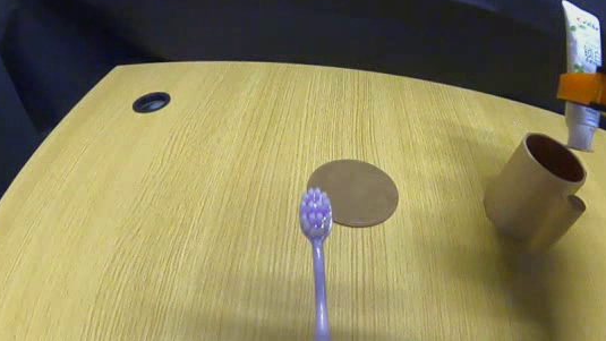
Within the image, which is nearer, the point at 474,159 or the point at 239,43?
the point at 474,159

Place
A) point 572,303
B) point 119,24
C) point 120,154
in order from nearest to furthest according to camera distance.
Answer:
point 572,303, point 120,154, point 119,24

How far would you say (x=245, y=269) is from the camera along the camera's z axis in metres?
0.281

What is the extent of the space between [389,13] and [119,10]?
1.345ft

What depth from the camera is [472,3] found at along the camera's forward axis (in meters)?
0.447

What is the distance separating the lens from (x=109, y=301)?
0.808ft

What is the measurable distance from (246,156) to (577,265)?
38.2 cm

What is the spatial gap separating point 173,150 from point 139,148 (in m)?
0.045

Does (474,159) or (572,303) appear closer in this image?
(572,303)

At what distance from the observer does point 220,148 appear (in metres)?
0.401

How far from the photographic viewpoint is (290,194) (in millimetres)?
349

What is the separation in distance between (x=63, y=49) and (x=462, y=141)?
673 mm

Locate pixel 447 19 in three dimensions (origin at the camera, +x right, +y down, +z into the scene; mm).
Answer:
(205, -272, 478)

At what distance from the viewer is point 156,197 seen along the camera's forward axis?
0.342m

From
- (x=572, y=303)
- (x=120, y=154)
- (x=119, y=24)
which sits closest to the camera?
(x=572, y=303)

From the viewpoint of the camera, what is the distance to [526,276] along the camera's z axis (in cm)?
27.9

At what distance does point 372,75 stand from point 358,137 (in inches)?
7.37

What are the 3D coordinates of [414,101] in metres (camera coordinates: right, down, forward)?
(0.157, -0.120, 0.507)

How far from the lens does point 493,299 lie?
0.852 ft

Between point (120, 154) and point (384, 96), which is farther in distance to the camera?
point (384, 96)

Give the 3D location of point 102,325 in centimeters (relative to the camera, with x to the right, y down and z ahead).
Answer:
(-16.2, 12.6, 22.9)

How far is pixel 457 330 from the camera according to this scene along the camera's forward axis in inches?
9.37

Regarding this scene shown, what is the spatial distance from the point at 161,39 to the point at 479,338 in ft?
2.040
